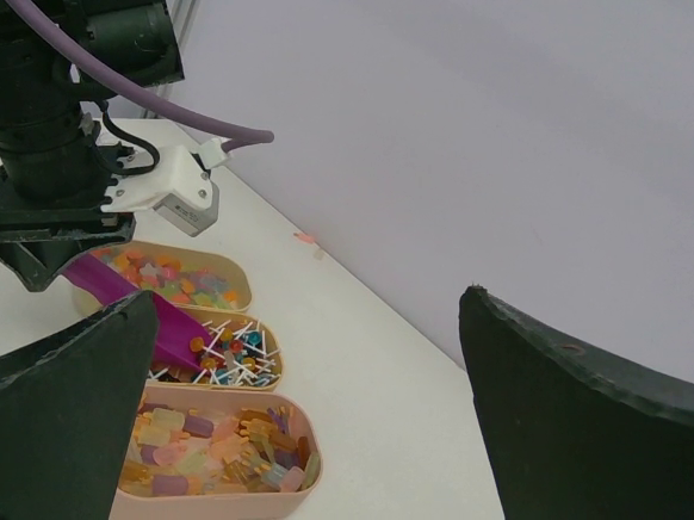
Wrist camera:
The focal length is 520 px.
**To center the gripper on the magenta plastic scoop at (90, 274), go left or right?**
left

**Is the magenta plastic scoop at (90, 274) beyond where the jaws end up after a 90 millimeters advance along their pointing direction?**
yes

